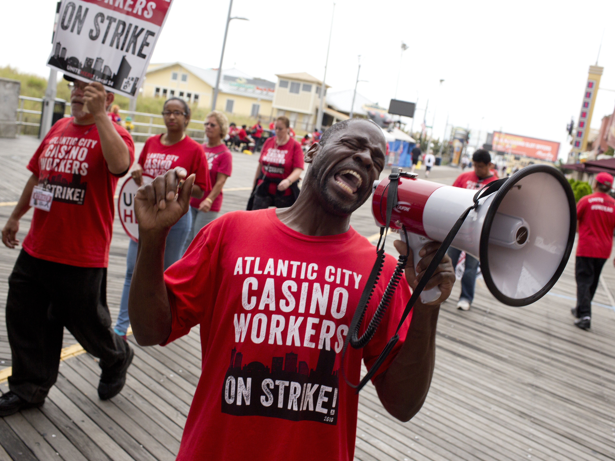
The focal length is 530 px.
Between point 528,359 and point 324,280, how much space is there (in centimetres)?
445

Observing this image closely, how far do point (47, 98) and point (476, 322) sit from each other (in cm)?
1202

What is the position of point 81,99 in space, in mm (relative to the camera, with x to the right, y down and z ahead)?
(-1278, -738, 3007)

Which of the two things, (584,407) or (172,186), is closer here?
(172,186)

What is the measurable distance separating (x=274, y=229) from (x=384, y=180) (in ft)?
1.15

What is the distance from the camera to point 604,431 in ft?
13.0

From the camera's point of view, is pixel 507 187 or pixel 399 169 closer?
pixel 507 187

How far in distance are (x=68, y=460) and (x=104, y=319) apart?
734 mm

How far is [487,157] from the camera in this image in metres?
5.80

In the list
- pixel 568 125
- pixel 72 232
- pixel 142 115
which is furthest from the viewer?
pixel 568 125

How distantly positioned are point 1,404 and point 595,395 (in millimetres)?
4513

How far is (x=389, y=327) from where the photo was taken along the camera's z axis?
5.24 feet

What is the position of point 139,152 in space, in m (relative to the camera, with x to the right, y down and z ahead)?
(-5.28, -2.46, 16.68)

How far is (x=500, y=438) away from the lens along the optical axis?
3.61 metres

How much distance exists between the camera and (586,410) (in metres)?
4.27

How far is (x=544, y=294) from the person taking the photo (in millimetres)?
1197

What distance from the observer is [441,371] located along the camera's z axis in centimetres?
457

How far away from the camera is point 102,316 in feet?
9.81

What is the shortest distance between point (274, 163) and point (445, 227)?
17.7ft

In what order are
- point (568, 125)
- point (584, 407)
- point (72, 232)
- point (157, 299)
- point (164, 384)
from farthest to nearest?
point (568, 125) → point (584, 407) → point (164, 384) → point (72, 232) → point (157, 299)

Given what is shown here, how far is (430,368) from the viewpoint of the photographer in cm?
151

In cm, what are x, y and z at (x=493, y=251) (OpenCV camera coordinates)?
(47, 5, 133)

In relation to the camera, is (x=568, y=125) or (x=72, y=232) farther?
(x=568, y=125)
